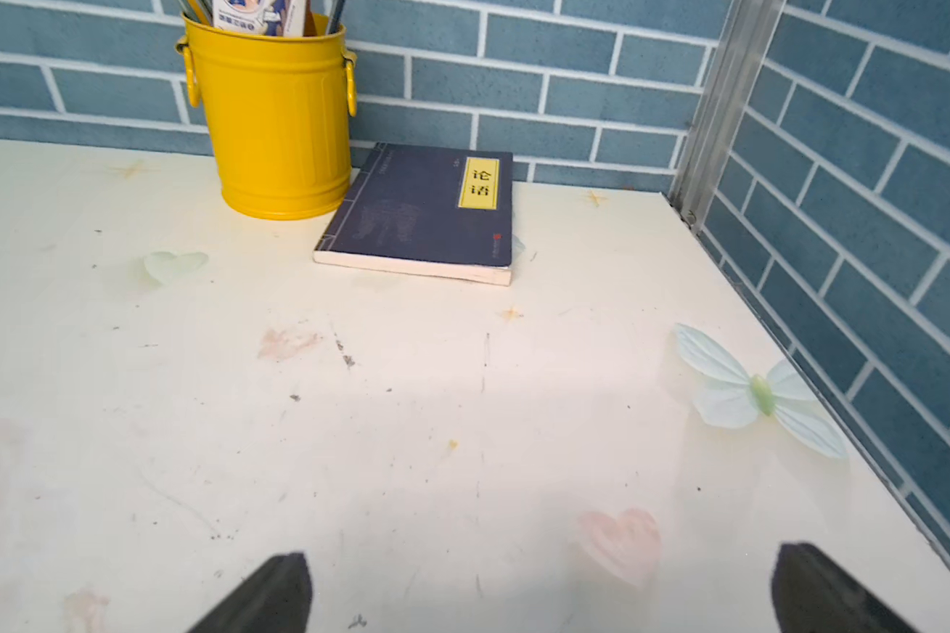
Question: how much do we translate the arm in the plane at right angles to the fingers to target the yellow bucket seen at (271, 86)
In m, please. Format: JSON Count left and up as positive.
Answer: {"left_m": 0.167, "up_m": 0.055}

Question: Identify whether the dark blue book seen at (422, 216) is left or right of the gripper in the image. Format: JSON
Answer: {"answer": "left"}

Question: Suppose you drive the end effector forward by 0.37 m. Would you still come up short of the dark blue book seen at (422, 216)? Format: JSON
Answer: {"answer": false}

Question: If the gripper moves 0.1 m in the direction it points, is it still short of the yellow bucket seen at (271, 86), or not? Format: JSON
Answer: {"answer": true}

